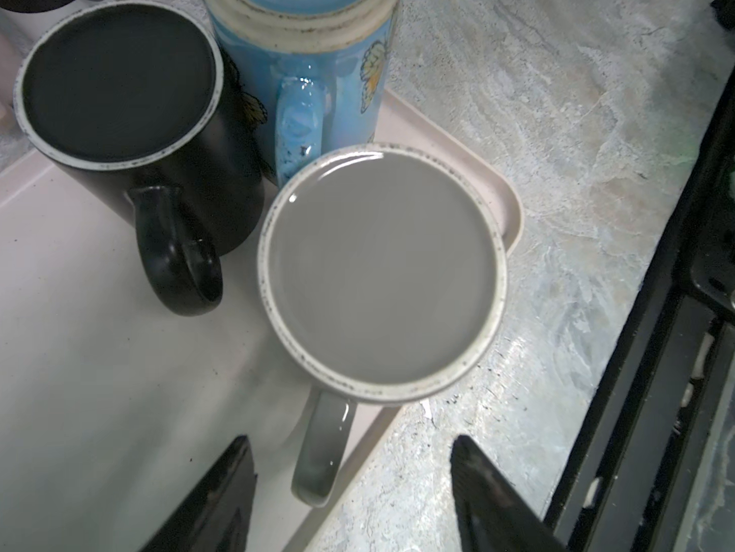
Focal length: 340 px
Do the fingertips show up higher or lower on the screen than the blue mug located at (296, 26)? lower
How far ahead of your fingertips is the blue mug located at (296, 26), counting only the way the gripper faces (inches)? 4 in
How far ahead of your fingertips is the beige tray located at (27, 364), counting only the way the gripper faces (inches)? 3 in
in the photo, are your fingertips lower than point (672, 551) nope
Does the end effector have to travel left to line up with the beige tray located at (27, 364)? yep
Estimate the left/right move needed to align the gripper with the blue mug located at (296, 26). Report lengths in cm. left by 2 cm
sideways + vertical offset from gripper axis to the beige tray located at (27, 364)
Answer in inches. left by 7 in, then down by 2 in
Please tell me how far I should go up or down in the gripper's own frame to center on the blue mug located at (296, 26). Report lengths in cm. up by 10 cm
